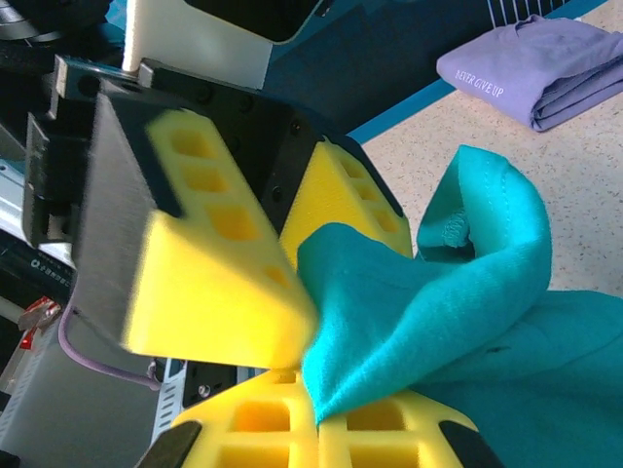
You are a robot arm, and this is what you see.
At what distance from the camera does the surface at (260, 172) appear? Round it. Tell me briefly.
Answer:
The depth is 15 cm.
closest to cam between the surface at (115, 332) and the surface at (114, 61)? Tell me briefly.
Answer:
Closer: the surface at (115, 332)
depth from camera for the surface at (518, 143)
Round it. Tell me briefly.
Answer:
45 cm.
How far off is the surface at (570, 45) from whoever took this picture? Round it. Tell me briefly.
Answer:
45 cm from the camera.
Is the surface at (194, 36) less than 17 cm away from where the picture was taken?
Answer:
yes
Compute the depth of the surface at (594, 152) in camera coordinates. Round it. Tell me briefly.
Answer:
Around 39 cm.
Distance of the surface at (194, 36) relative to the surface at (260, 172)? Round it. Tell me briefly.
Answer:
About 5 cm.
